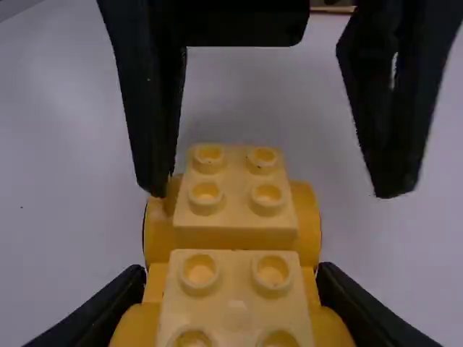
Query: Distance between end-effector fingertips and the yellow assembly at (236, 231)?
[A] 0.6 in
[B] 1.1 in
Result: B
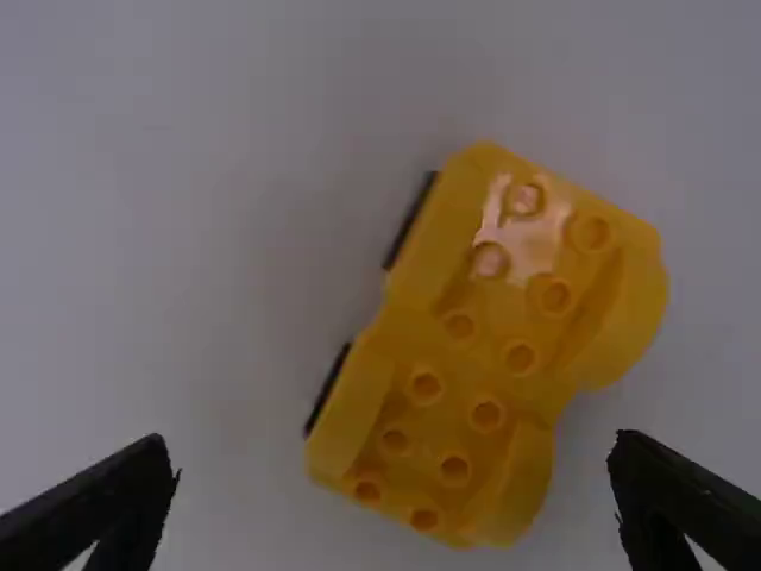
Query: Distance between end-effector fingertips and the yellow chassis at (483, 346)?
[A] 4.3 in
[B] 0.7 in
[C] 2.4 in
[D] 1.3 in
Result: D
